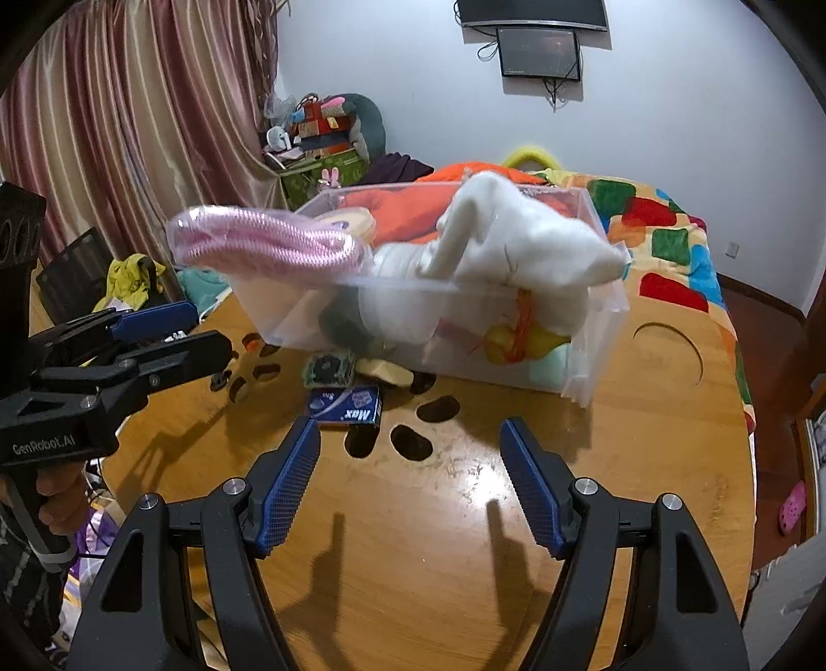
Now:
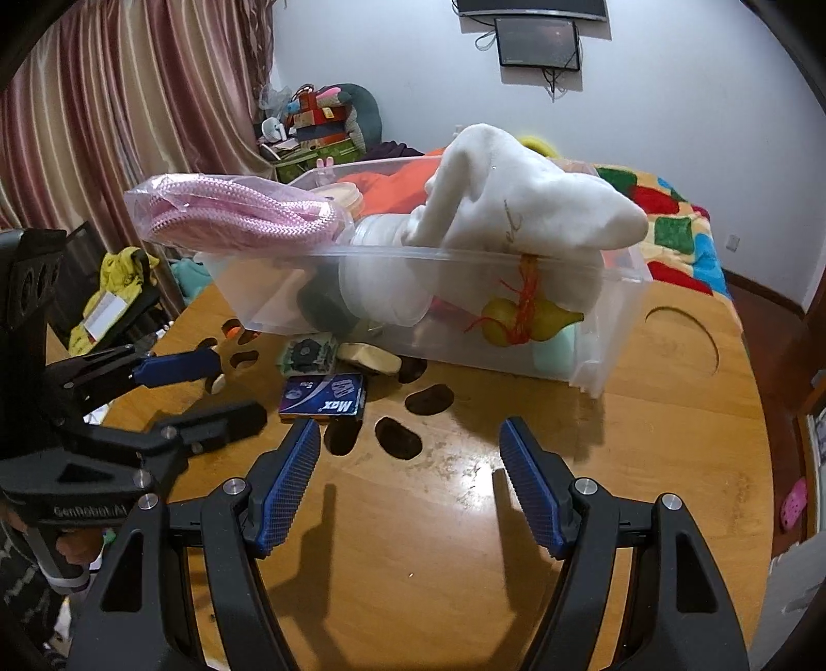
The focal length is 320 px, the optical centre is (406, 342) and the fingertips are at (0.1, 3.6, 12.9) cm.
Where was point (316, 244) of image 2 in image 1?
[339, 273]
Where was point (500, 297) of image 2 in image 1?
[500, 323]
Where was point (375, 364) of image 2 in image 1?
[391, 378]
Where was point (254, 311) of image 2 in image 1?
[274, 326]
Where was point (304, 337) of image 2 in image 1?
[324, 353]
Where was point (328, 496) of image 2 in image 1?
[349, 494]
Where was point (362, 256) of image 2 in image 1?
[380, 286]
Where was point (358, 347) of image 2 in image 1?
[376, 364]
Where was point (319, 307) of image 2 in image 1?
[339, 326]
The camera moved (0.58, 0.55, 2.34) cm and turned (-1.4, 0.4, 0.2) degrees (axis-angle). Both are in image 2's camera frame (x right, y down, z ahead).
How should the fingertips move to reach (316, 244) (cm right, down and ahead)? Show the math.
Match in image 1: (339, 273)
Lens distortion: too large to triangulate
Estimated depth ≈ 14.3 cm
Right of the camera ≈ -4.3 cm
Down from the camera ≈ -4.7 cm
From the fingertips = (right, down, depth) - fingertips = (-4.3, -4.7, 14.3) - (0.1, 3.6, 12.9) = (-4.4, -8.3, 1.4) cm
Between the fingers? no
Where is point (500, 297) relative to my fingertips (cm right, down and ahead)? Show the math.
Match in image 1: (500, 323)
Lens distortion: too large to triangulate
Estimated depth ≈ 12.3 cm
Right of the camera = (x - centre x) × depth / focal length = (500 - 406) × 12.3 / 320 = 3.6 cm
Down from the camera = (y - centre y) × depth / focal length = (297 - 342) × 12.3 / 320 = -1.7 cm
From the fingertips = (right, down, depth) - fingertips = (3.6, -1.7, 12.3) - (0.1, 3.6, 12.9) = (3.5, -5.3, -0.6) cm
Between the fingers? no
